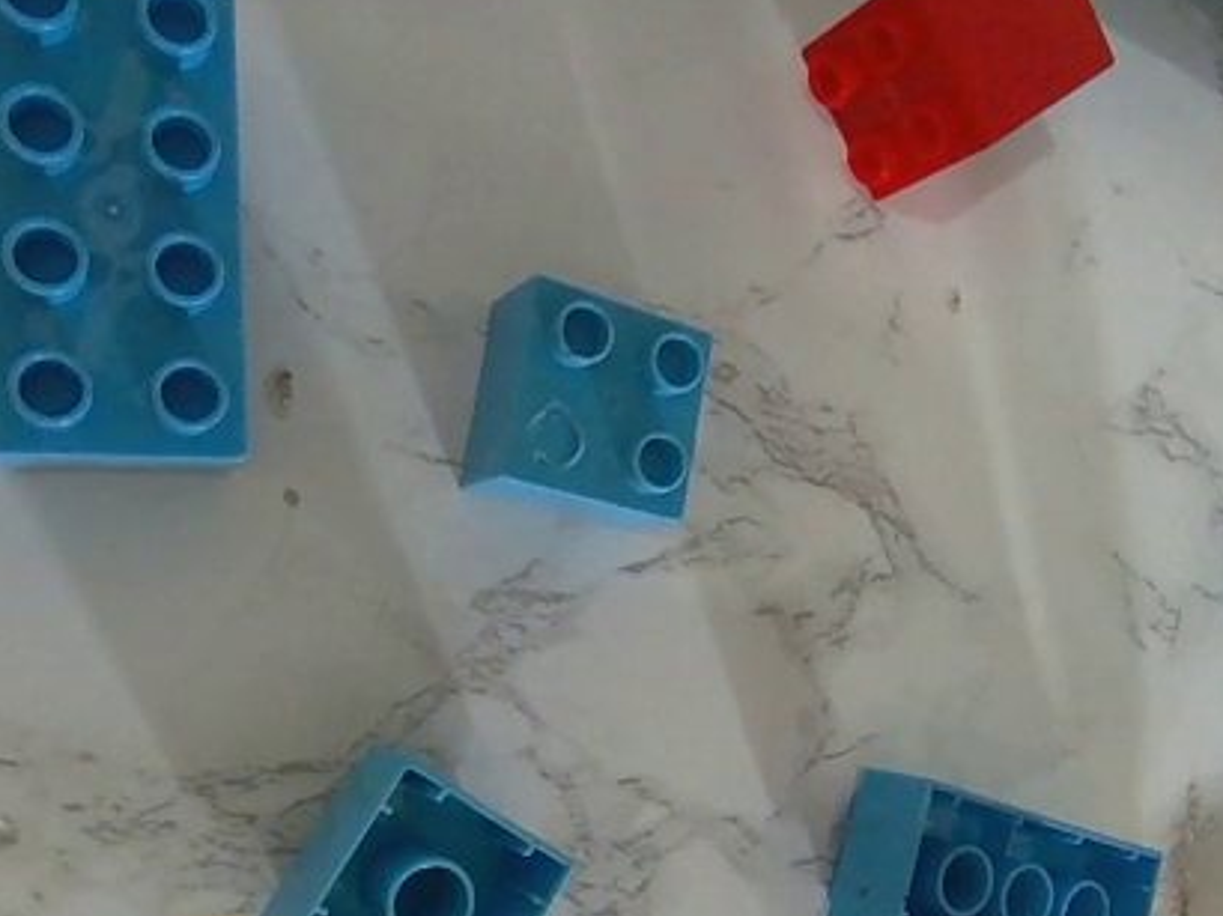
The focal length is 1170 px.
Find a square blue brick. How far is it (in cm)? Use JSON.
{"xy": [583, 401], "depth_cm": 17.8}
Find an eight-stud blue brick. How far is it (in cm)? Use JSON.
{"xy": [108, 204], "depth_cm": 14.5}
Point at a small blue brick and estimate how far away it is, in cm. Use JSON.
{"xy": [419, 887], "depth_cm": 17.2}
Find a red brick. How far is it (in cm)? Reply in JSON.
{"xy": [961, 49], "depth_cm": 19.6}
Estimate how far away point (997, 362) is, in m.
0.24
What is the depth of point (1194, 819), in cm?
27.2
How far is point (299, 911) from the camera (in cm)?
16.0
